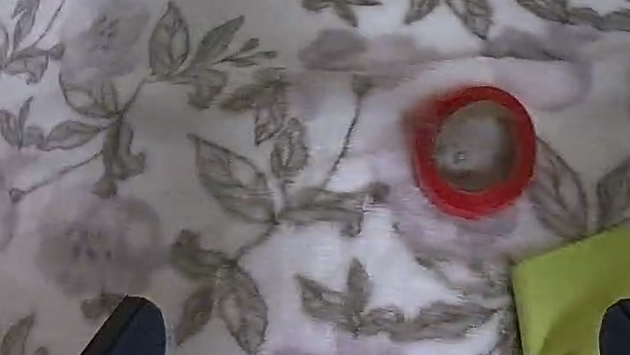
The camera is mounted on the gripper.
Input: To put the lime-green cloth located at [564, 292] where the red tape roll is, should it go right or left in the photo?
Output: left
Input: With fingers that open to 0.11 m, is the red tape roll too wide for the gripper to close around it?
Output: no
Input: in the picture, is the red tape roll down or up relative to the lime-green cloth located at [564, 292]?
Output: up
